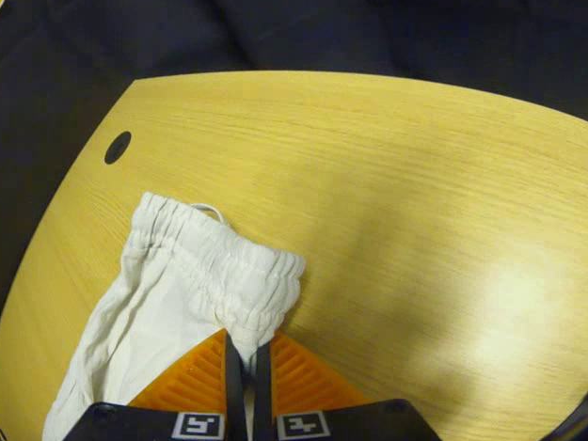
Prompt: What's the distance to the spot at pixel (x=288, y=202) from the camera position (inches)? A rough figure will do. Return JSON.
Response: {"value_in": 7}

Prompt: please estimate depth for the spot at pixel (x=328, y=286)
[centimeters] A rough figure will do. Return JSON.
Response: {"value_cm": 15}

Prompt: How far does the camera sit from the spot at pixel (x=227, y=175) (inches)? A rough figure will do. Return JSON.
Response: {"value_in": 9}

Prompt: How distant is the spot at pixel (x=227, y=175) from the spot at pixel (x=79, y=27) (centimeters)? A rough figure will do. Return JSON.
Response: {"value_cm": 39}

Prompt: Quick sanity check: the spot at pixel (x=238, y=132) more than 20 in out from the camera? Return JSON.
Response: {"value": false}

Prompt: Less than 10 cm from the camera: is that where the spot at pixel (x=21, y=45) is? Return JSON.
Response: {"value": false}

